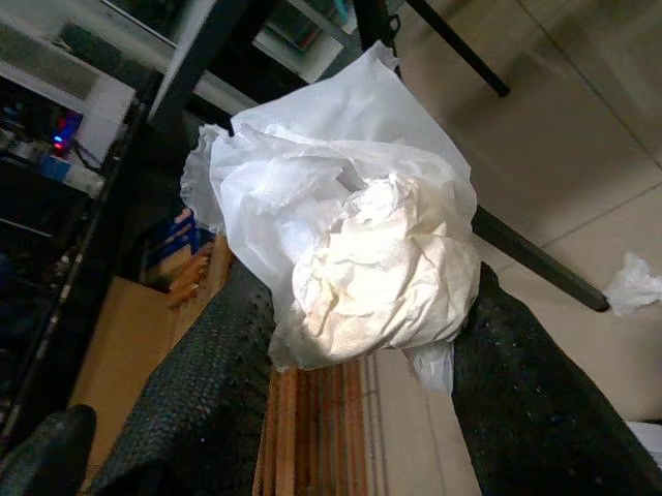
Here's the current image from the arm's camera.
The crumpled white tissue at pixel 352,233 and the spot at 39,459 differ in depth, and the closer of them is the crumpled white tissue at pixel 352,233.
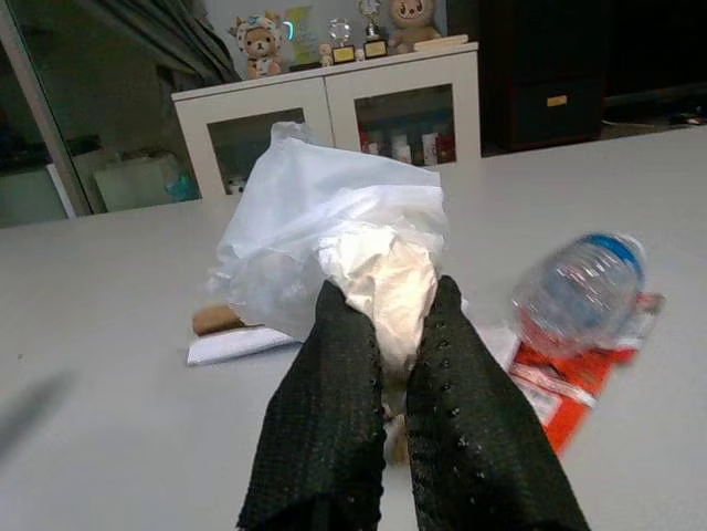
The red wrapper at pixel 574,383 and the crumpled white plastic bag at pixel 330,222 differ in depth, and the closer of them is the crumpled white plastic bag.
